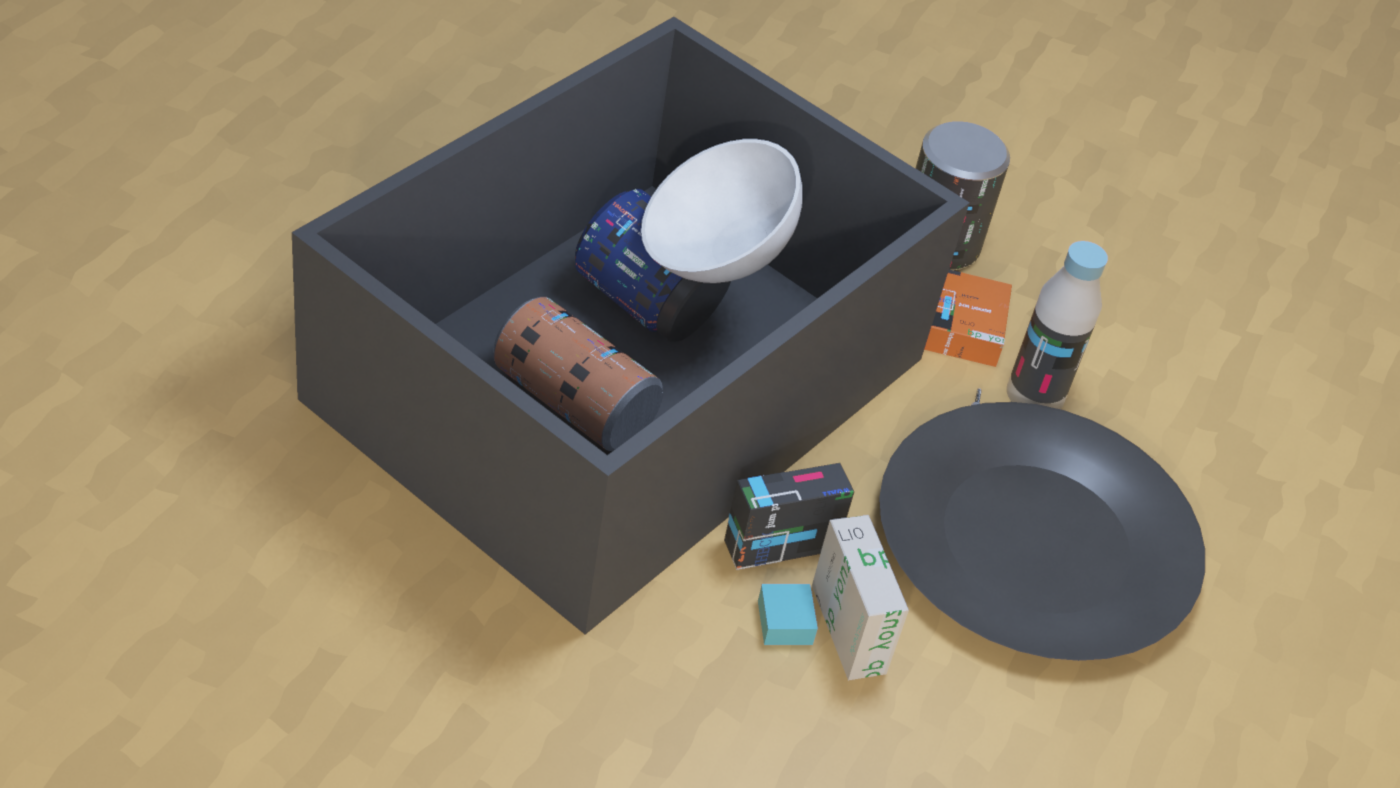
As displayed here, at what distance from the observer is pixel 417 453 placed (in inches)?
52.70

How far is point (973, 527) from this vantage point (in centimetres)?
141.7

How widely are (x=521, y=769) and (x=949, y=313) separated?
0.546 meters

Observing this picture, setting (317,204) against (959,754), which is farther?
(317,204)

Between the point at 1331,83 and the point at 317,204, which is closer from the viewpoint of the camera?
the point at 317,204

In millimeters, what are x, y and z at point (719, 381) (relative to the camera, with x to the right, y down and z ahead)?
(13, -8, 1255)

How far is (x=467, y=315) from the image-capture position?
4.930 ft

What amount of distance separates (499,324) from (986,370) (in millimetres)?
398

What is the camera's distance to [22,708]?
1.211 meters

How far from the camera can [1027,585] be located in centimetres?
138.5

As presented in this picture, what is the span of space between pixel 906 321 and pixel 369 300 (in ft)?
1.395

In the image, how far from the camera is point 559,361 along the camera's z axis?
4.591ft

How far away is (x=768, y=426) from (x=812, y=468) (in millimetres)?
44

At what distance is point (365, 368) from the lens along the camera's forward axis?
1.327 meters

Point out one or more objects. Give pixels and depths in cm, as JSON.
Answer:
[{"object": "box", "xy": [785, 514], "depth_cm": 133.3}, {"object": "jar", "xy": [638, 274], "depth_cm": 146.3}]

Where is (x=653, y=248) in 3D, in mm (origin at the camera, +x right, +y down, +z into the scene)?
(-35, -111, 1433)

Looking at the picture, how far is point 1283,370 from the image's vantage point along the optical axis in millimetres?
1588

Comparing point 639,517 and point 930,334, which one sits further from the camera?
point 930,334
